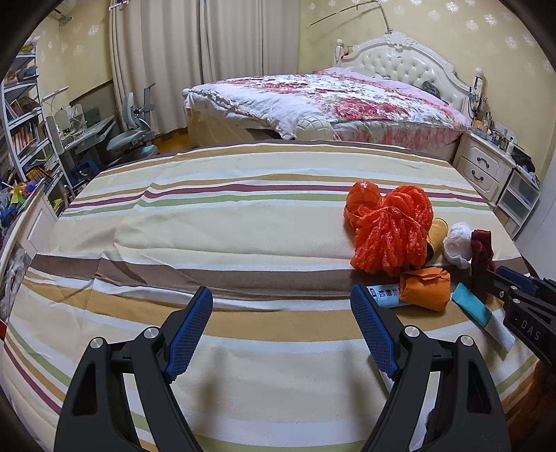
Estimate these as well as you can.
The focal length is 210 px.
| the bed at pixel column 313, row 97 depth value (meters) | 0.61 |
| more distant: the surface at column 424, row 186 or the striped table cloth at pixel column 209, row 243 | surface at column 424, row 186 |
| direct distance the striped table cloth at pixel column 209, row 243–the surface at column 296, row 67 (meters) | 3.37 |
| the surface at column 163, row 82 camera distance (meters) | 1.71 |
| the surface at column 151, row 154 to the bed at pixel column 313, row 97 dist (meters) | 1.78 |
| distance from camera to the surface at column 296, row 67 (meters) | 2.46 |
